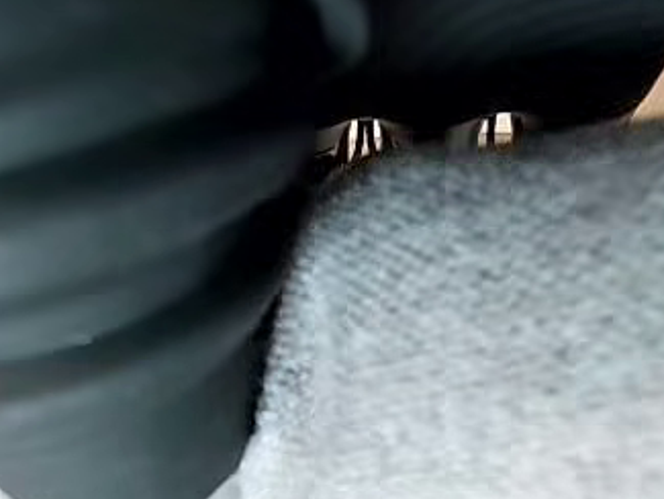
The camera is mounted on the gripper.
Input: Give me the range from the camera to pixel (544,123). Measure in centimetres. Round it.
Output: About 8cm.
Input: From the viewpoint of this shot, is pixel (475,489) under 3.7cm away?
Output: No.
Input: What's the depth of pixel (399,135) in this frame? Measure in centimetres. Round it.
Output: About 8cm.
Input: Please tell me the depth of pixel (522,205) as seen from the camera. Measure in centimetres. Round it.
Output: About 7cm.
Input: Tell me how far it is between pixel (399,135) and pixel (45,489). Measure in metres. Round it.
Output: About 0.06m.
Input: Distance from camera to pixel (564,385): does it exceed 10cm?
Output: No.
